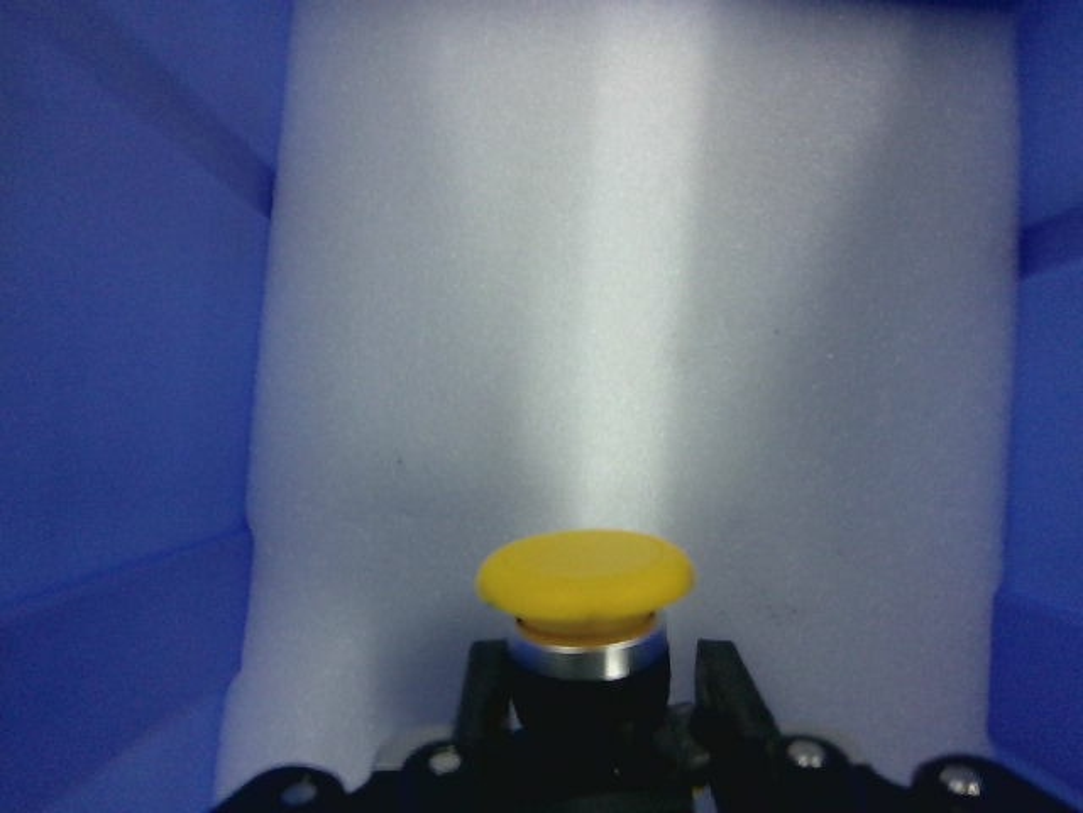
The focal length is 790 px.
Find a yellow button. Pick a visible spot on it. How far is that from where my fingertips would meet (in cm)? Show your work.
Where the fingertips would meet: pixel (602, 690), depth ≈ 16.0 cm
Yellow button: pixel (572, 585), depth ≈ 13.6 cm
Forward = object depth − fingertip depth = 13.6 − 16.0 = -2.4 cm
Right of the fingertips ≈ -0.7 cm
Down from the fingertips ≈ -2.7 cm
Distance = √(forward² + right² + down²) = √((-2.4)² + (-0.7)² + (-2.7)²) = 3.7 cm
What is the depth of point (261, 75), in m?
0.172
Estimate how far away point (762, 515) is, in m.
0.184
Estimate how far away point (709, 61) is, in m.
0.190
